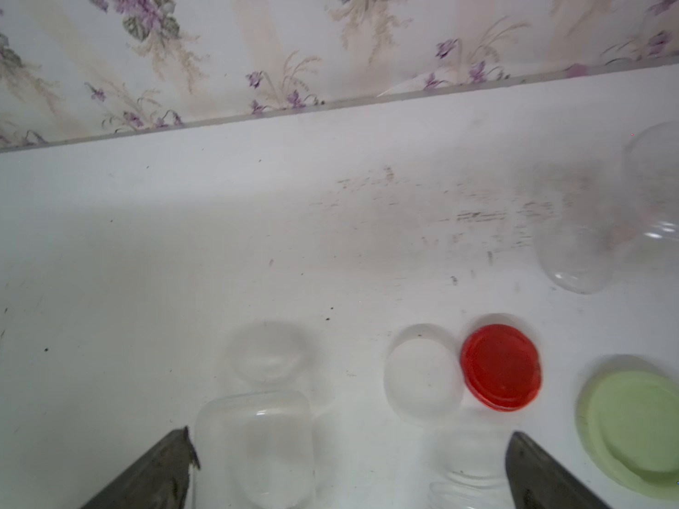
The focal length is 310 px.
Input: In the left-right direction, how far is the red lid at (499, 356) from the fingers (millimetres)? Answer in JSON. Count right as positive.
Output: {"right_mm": 126}
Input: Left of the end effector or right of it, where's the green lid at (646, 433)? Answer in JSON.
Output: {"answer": "right"}
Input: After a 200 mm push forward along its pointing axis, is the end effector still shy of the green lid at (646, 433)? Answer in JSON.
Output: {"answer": false}
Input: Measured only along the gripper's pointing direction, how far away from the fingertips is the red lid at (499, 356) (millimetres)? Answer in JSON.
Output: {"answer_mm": 138}
